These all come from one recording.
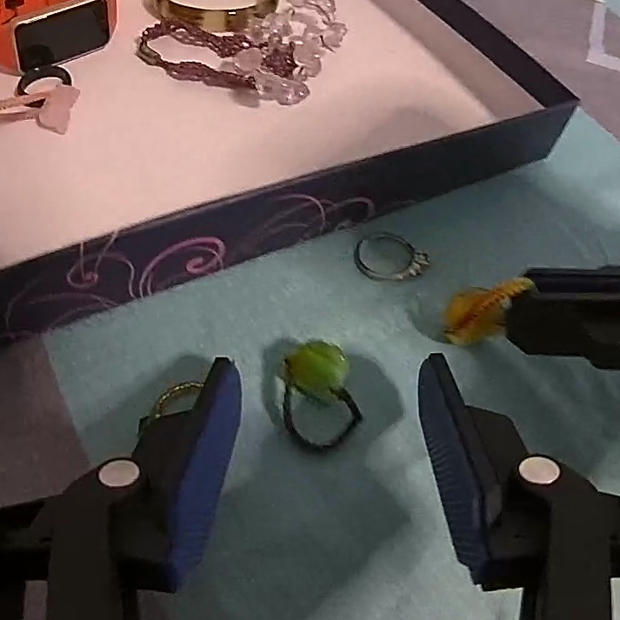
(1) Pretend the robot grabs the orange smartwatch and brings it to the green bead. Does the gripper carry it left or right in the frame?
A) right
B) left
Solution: A
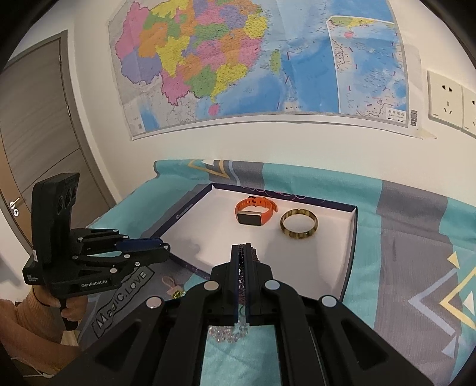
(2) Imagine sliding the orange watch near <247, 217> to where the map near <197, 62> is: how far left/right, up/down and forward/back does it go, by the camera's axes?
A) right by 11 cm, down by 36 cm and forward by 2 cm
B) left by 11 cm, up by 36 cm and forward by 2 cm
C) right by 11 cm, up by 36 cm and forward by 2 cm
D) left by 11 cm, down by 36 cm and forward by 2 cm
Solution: B
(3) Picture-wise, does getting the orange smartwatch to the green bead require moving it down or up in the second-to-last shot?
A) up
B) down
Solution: B
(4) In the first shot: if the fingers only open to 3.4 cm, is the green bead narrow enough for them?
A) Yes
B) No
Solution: A
